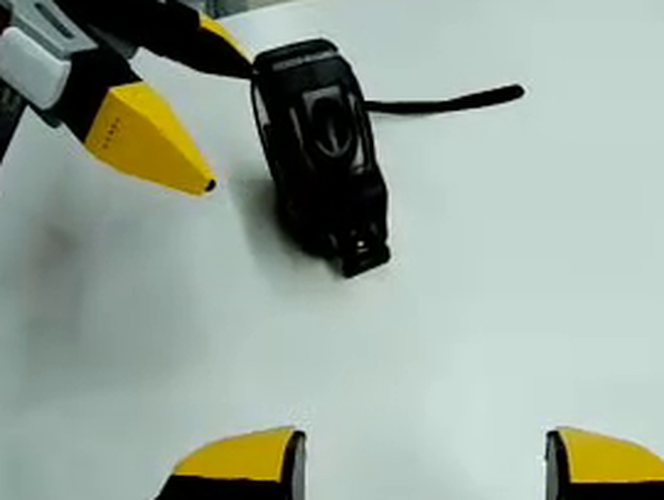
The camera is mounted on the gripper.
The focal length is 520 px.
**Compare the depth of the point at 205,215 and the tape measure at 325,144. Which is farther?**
the point at 205,215

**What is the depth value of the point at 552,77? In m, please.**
~0.365 metres

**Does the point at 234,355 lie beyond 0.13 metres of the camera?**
yes

